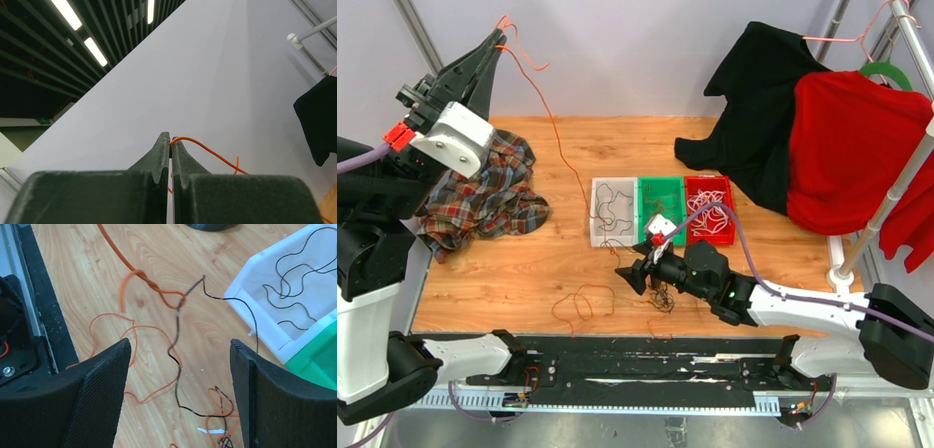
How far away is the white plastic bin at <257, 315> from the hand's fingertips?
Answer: About 6.9 inches from the white plastic bin at <257, 315>.
